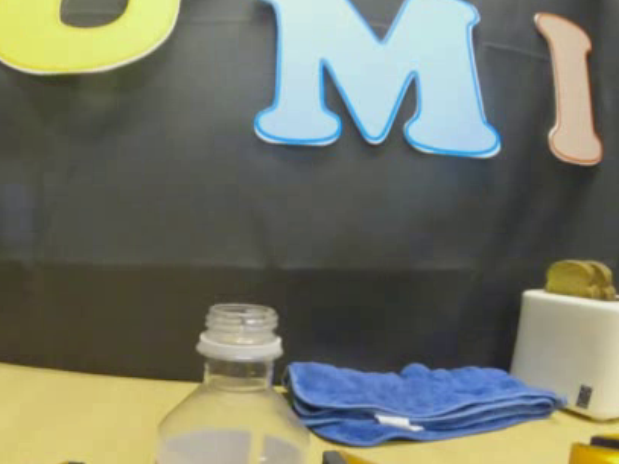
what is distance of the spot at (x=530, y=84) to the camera About 76.6 cm.
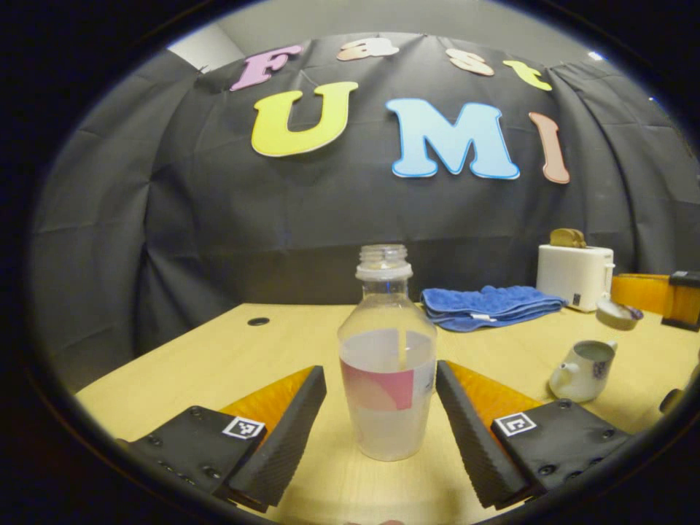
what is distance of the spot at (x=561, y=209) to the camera About 51.0 cm.
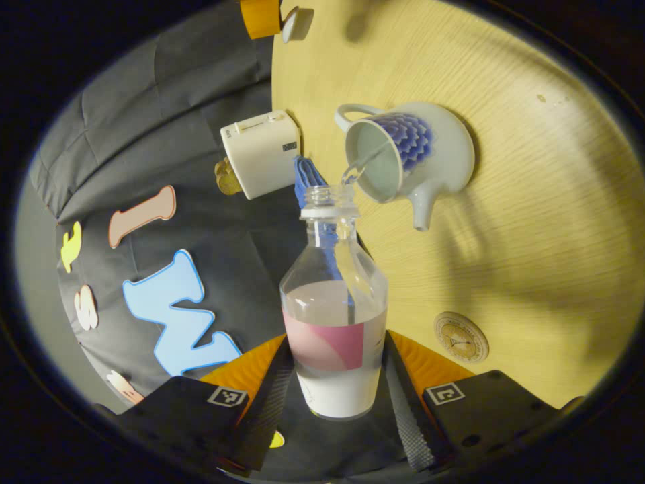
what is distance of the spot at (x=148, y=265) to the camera About 48.5 cm.
